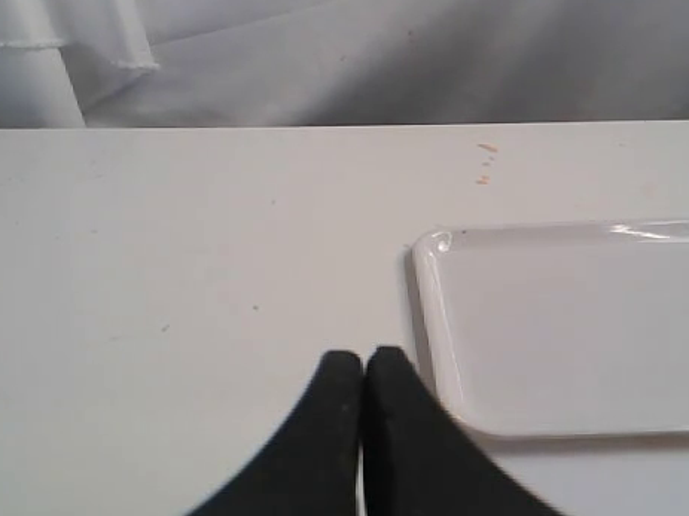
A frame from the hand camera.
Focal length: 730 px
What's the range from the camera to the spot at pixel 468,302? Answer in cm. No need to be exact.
The distance from the camera to the spot at pixel 468,302 is 45 centimeters.

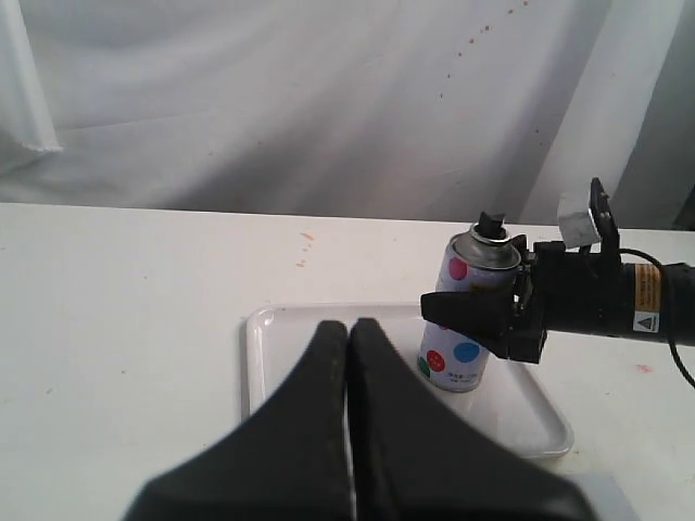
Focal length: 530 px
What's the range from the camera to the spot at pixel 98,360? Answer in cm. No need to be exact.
The distance from the camera to the spot at pixel 98,360 is 46 centimeters.

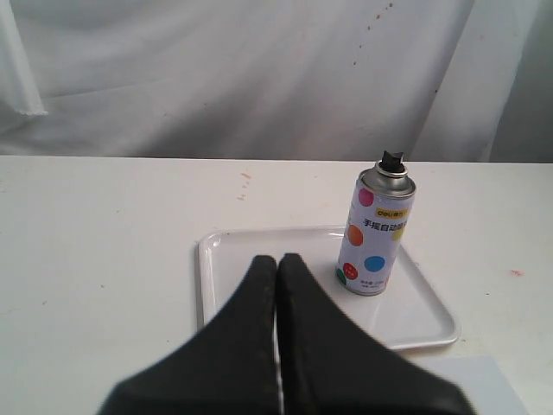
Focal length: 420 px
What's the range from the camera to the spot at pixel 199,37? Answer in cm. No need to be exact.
The distance from the camera to the spot at pixel 199,37 is 76 centimeters.

